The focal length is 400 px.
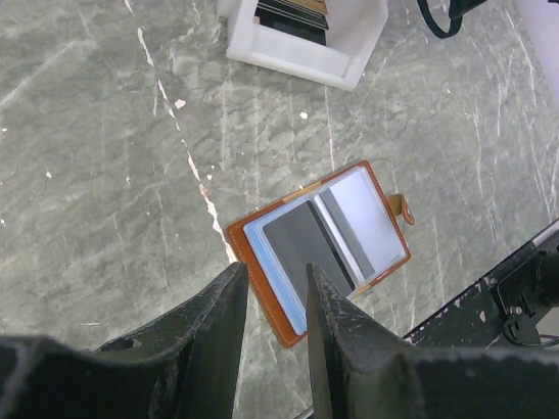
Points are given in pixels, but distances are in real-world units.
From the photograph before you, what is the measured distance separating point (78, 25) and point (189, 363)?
0.296 meters

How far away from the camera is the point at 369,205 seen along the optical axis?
36.0 centimetres

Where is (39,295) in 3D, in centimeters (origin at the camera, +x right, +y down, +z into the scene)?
(-14.3, 5.1, 23.9)

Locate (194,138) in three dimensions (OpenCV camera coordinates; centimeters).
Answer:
(-6.4, -5.4, 30.9)

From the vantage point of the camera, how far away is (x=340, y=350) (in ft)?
0.224

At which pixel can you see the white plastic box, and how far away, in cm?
(359, 32), 35.1 cm

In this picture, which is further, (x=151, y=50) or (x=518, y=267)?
(x=518, y=267)

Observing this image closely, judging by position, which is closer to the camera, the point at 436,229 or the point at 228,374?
the point at 228,374

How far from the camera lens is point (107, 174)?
0.273 metres

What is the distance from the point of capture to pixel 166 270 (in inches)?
10.91

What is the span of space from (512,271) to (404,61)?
10.67 inches

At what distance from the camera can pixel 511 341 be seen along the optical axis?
0.417 meters

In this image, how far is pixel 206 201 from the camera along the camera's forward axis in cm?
30.3

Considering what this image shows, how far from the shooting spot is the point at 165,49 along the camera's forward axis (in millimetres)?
313

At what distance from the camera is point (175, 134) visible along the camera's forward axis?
30.2cm

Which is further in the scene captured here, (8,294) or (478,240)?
(478,240)

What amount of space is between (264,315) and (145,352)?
242 mm

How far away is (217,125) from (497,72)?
0.434m
